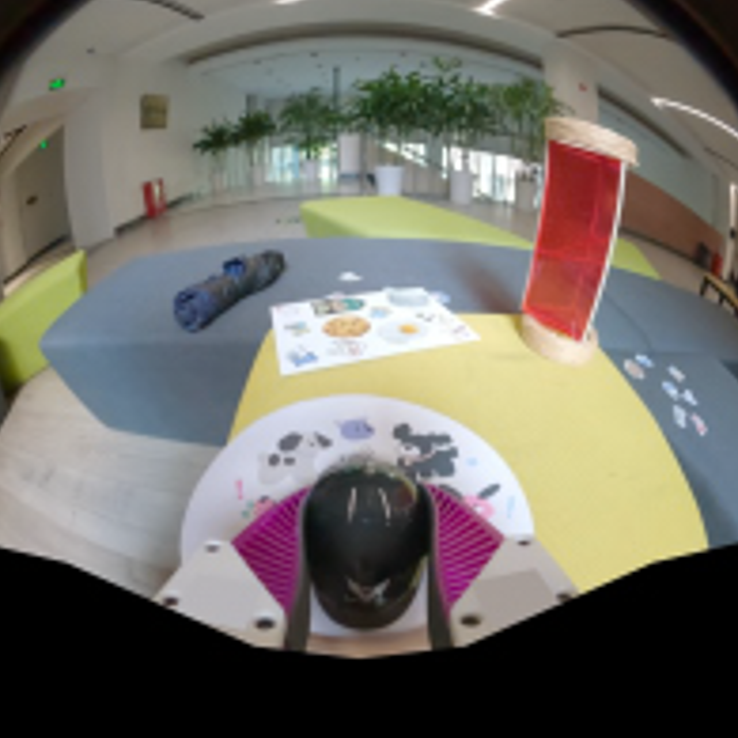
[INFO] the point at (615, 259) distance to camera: 0.895m.
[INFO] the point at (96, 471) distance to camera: 0.621m.
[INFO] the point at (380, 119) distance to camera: 2.844m.
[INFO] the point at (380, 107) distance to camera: 2.747m.
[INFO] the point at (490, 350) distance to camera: 0.336m.
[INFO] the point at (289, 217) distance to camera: 2.911m.
